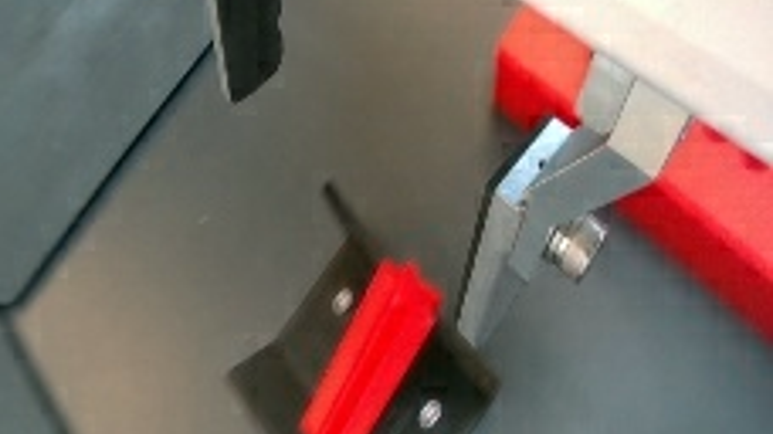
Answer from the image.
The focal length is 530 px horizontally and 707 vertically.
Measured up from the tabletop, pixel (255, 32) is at two hundred fifteen millimetres.
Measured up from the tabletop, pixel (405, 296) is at eighty-four millimetres.
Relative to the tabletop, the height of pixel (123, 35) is thirty-eight millimetres.
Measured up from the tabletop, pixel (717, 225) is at forty-nine millimetres.
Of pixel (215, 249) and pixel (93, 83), pixel (93, 83) is higher.
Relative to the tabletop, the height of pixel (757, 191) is fifty millimetres.
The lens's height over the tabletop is three hundred thirty-six millimetres.
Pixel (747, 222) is fifty millimetres above the tabletop.
